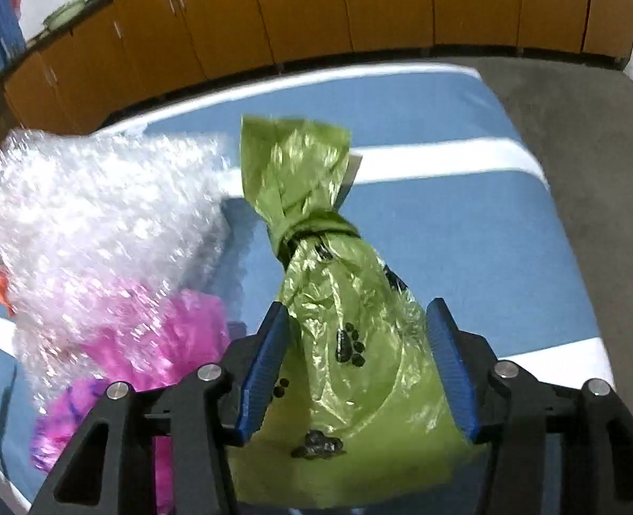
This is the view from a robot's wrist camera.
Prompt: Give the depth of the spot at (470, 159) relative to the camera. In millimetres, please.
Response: approximately 175 mm

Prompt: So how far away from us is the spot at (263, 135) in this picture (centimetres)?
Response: approximately 15.3 cm

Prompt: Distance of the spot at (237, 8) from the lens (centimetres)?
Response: approximately 111.5 cm

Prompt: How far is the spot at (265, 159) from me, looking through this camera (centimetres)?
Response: approximately 15.6 cm

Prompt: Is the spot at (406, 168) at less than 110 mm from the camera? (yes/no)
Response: no

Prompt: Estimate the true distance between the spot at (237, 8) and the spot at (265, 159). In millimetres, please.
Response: approximately 1456 mm

